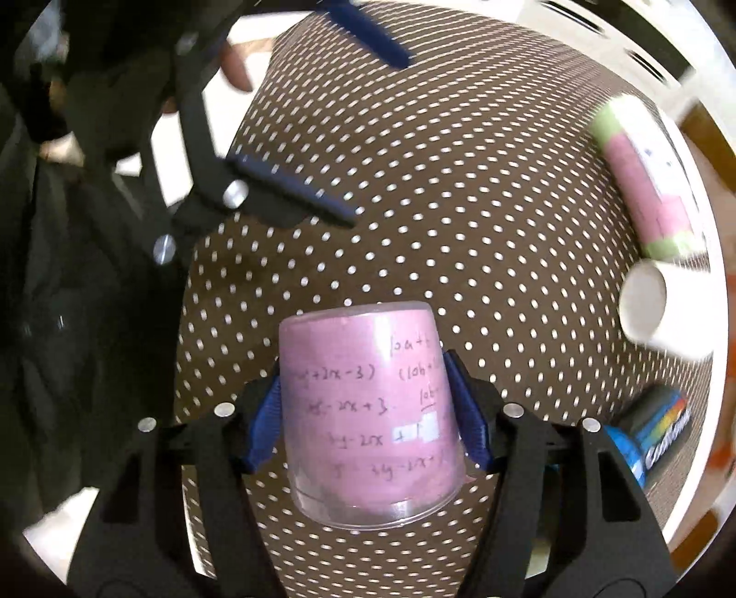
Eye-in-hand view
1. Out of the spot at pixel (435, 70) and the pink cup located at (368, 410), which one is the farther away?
the spot at pixel (435, 70)
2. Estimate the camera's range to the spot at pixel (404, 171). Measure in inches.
~6.6 inches
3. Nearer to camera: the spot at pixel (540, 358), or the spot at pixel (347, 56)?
the spot at pixel (540, 358)
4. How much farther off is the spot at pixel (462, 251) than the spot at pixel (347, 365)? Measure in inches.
~3.0 inches
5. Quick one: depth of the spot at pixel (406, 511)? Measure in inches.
~2.6 inches
